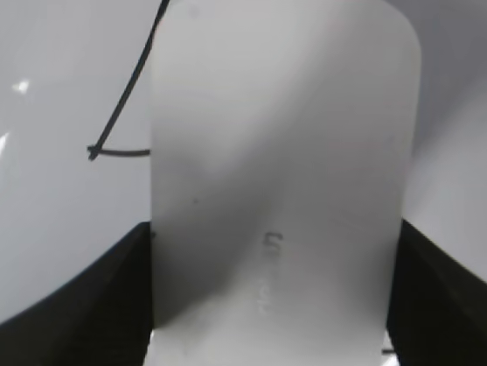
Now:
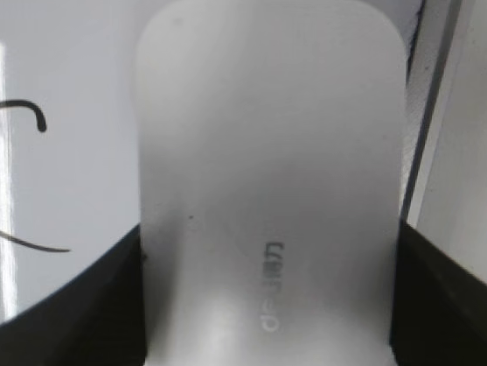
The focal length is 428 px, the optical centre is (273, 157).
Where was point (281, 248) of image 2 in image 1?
moved
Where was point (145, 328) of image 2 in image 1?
on the gripper
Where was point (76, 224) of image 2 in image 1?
out of view
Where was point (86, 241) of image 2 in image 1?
out of view
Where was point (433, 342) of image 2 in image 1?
on the gripper
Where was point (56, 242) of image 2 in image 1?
out of view
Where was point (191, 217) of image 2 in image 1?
moved
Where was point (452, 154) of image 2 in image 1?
out of view
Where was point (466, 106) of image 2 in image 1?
out of view
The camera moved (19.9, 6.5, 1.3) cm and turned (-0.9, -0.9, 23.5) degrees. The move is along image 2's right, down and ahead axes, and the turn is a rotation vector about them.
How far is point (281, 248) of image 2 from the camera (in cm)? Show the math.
In image 1: it moved, so can't triangulate
Estimated depth ≈ 10.4 cm
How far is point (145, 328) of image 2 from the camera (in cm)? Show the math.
In image 1: it moves with the camera, so can't triangulate
Estimated depth ≈ 10.3 cm
